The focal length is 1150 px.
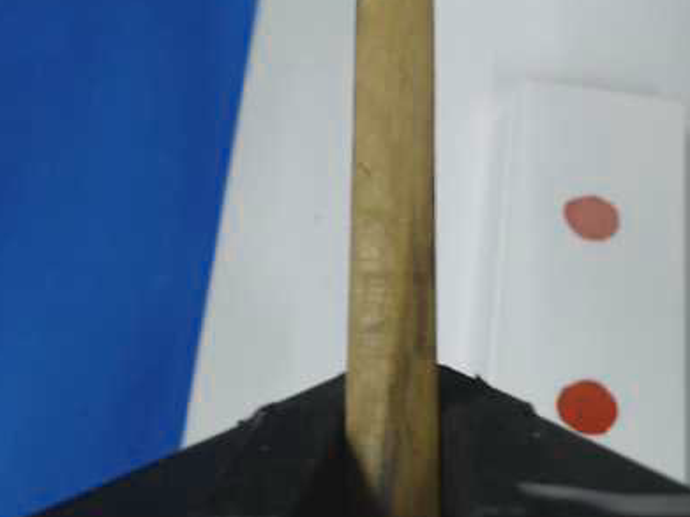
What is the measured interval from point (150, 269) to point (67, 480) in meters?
0.07

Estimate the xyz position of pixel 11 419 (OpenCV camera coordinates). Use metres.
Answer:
(-0.099, 0.048, 0.345)

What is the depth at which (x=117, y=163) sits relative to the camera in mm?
388

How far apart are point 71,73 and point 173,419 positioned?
0.435 feet

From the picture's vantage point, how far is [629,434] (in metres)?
0.33

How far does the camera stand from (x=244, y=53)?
0.41 meters

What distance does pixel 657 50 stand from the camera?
419 millimetres

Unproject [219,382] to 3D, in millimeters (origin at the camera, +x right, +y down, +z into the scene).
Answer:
(-38, 38, 352)

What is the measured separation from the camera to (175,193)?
384 mm

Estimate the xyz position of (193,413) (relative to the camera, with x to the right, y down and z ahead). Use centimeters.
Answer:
(-4.6, 4.7, 34.7)

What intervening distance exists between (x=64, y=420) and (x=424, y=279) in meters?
0.24

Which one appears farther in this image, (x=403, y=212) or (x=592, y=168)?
(x=592, y=168)

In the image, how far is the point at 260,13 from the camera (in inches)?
16.55

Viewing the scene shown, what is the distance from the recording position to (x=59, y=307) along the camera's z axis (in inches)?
14.29

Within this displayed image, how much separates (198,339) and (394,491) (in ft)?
0.81

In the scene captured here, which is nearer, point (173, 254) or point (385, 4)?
point (385, 4)

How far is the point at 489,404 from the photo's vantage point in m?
0.12

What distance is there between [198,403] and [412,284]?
23.3 centimetres

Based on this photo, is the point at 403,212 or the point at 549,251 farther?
the point at 549,251

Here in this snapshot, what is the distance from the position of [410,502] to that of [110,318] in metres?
0.26

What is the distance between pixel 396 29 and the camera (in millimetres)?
137
